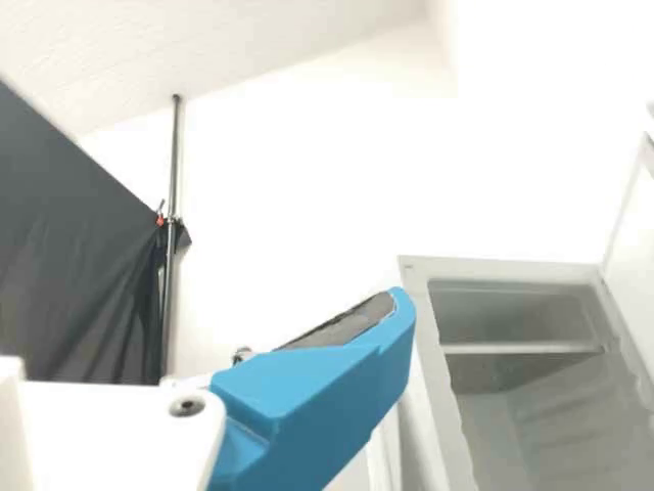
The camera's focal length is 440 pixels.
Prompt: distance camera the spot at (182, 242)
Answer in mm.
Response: about 710 mm

